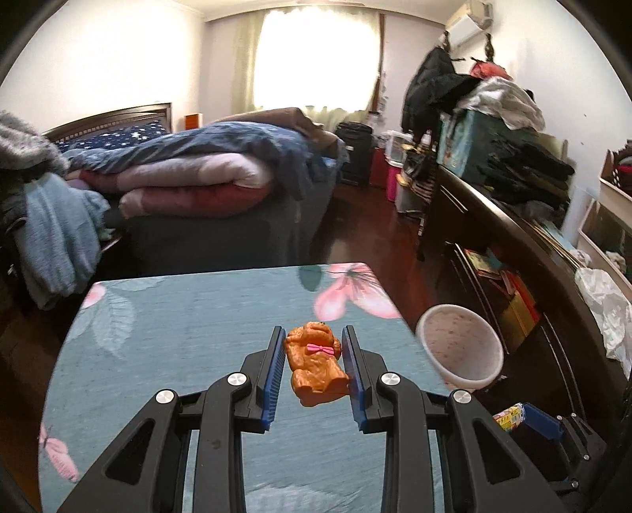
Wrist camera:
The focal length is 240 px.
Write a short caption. A gripper holds a small orange-brown animal figurine above a floral-patterned table in a cluttered bedroom.
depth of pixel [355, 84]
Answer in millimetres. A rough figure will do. around 2215 millimeters
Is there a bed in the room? Yes, there is.
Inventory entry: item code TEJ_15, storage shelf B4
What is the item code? The item code is TEJ_15.
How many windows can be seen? There is one window.
